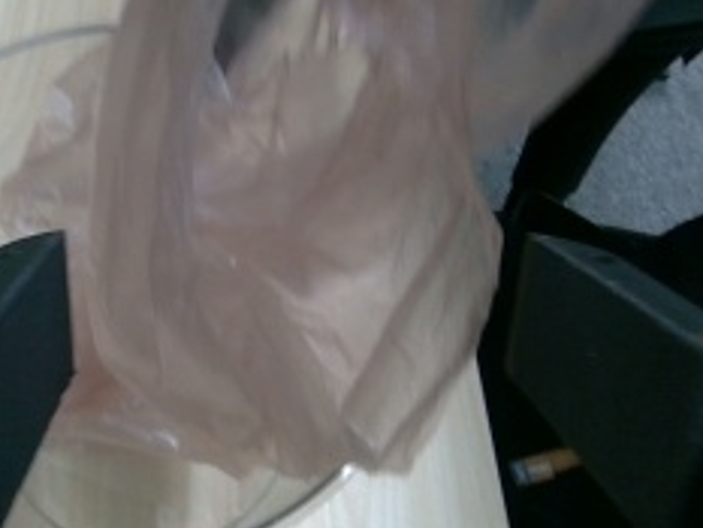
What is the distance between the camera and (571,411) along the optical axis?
9.5cm

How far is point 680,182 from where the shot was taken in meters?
1.368

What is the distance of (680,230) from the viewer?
0.483 meters

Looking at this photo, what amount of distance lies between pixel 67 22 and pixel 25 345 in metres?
0.395

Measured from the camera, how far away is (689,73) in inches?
59.83

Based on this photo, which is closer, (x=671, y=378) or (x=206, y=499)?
(x=671, y=378)

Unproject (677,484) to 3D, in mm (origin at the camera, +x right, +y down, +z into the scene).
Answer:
(34, 23, 77)

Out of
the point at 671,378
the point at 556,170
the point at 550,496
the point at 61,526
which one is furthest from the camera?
the point at 556,170

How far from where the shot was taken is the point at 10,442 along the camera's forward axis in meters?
0.074

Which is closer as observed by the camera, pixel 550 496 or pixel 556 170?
pixel 550 496

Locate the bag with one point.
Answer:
[276, 245]

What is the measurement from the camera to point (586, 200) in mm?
1299

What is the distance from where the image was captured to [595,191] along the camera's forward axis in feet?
4.310

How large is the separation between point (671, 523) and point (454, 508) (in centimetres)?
25.6

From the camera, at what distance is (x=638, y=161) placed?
1374mm

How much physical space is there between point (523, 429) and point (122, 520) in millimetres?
273

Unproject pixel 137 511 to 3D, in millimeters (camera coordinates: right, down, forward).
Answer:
(-95, 111, 285)

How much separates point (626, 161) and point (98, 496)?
1.293 meters
